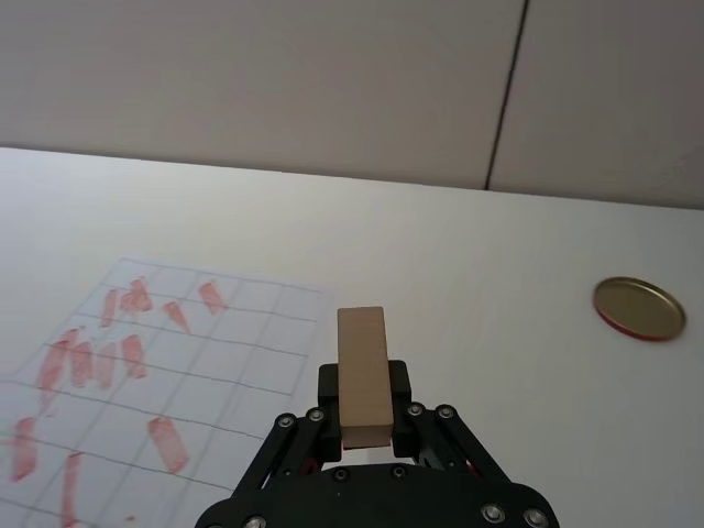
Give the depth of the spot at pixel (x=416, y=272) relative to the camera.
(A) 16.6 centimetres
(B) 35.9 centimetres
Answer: B
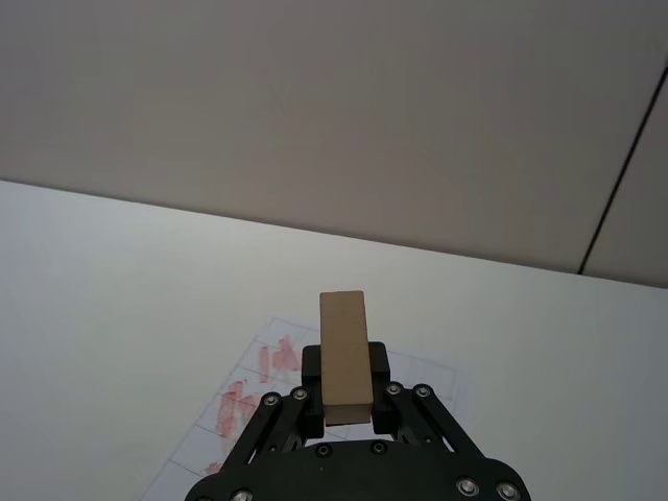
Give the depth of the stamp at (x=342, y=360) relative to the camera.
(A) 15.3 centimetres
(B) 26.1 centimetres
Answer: A
